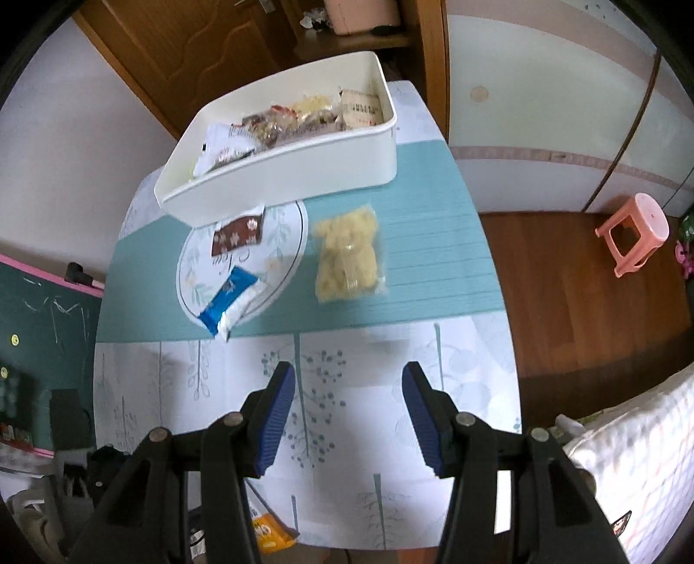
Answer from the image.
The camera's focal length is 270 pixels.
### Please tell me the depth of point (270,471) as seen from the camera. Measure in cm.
Around 21cm.

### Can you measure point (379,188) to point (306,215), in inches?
Around 3in, point to point.

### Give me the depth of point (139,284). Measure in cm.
It's roughly 34cm from the lens.

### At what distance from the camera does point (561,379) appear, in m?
Depth: 0.68m.

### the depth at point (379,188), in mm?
Close to 275mm.

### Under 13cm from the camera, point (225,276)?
no

